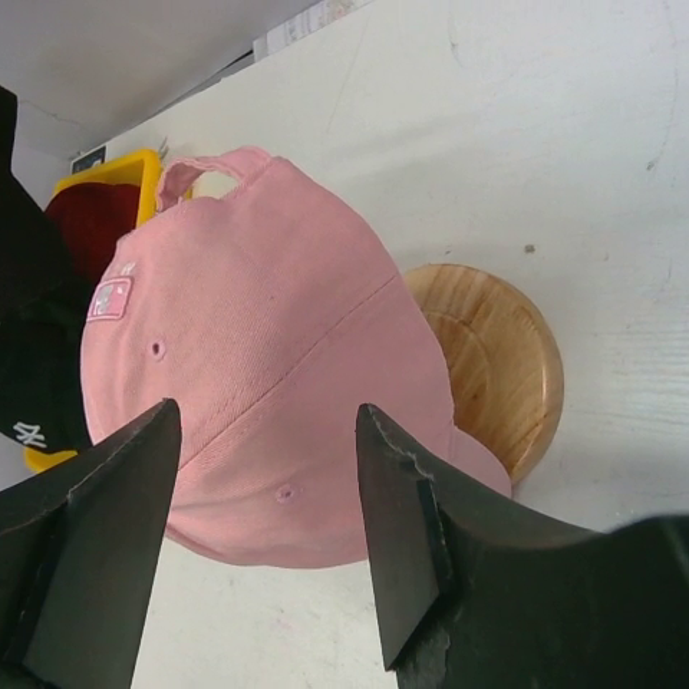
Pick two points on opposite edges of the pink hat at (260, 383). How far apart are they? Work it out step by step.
Actual span ~ 19.3 cm
Edge pixels: (159, 190), (354, 561)
Span in pixels = sqrt((354 - 159)**2 + (561 - 190)**2) = 419 px
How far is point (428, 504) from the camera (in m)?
0.08
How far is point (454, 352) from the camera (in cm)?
34.2
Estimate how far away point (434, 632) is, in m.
0.07
